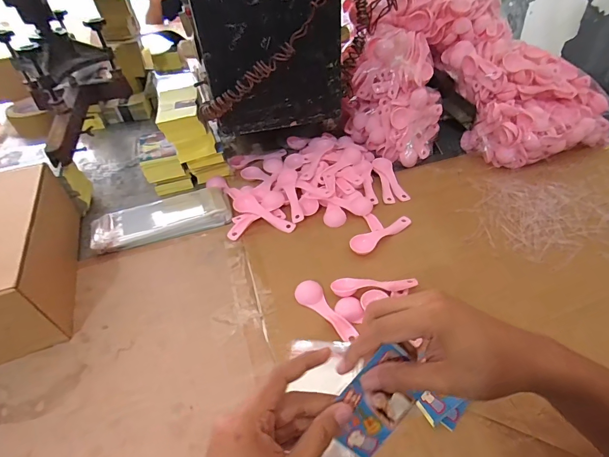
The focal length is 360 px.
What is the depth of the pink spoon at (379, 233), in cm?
54.4
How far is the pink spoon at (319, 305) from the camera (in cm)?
45.3
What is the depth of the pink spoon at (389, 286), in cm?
47.6
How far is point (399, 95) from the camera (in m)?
0.60
